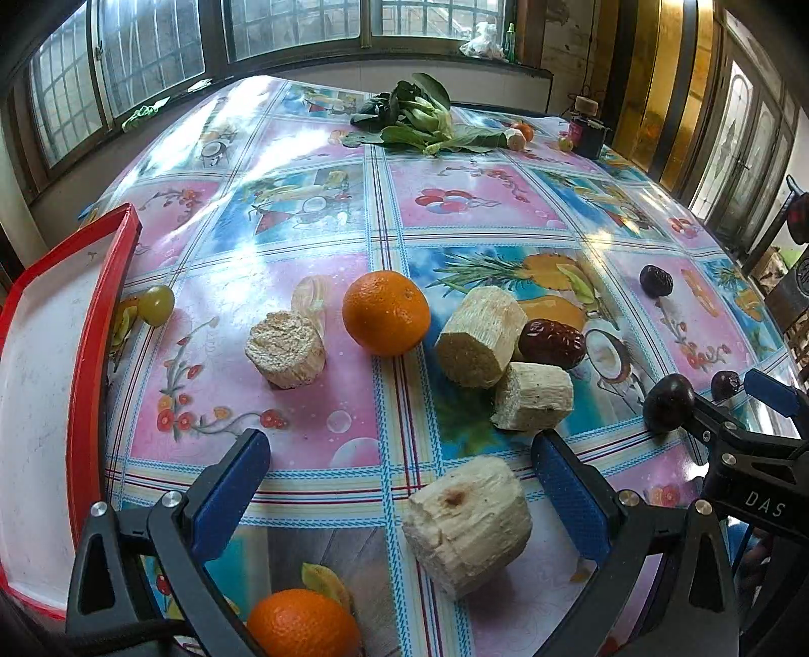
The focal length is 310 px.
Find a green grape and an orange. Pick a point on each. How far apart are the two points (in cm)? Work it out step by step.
Green grape: pixel (155, 304), depth ≈ 13.9 cm
Orange: pixel (386, 313), depth ≈ 11.7 cm
Difference in the image plane ≈ 13.7 cm
Depth difference = 13.9 - 11.7 = 2.2 cm
Distance = √(difference in the image plane² + depth difference²) = √(13.7² + 2.2²) = 13.9 cm
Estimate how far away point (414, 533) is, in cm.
7.3
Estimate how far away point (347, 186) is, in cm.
23.3
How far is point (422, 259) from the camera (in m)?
0.18
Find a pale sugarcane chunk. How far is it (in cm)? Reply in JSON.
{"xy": [467, 523], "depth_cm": 6.6}
